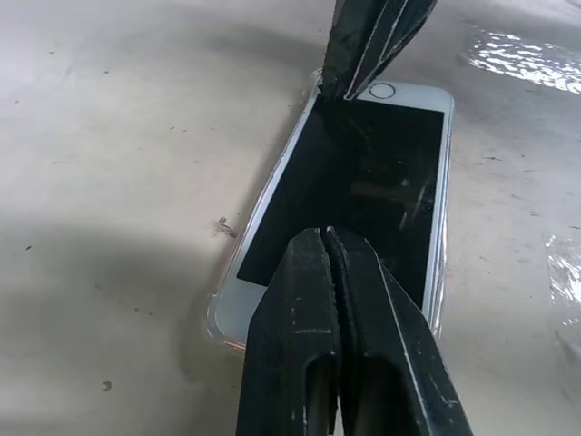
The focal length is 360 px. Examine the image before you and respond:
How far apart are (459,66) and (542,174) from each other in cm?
6.9

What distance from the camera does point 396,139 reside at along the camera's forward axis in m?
0.139

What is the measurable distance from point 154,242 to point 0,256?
40 millimetres

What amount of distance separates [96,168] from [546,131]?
0.179 m

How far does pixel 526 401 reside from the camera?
91 millimetres

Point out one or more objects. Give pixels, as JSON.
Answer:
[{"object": "clear plastic phone case", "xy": [213, 320]}]

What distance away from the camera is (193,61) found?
151 millimetres

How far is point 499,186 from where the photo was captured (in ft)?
0.434

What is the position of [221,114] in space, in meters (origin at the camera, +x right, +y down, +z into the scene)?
(-0.027, -0.040, 0.136)

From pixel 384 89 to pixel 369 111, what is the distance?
1.7 centimetres

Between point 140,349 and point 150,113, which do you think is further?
point 150,113

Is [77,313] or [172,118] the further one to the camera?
[172,118]

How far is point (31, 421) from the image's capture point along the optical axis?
0.251ft

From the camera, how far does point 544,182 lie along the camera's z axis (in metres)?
0.136

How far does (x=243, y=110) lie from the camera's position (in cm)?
13.9

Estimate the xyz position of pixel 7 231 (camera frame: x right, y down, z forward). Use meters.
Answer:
(-0.080, 0.003, 0.100)

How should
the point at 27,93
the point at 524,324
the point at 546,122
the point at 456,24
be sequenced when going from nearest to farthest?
the point at 524,324 < the point at 27,93 < the point at 546,122 < the point at 456,24

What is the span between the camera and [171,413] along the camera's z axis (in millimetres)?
81
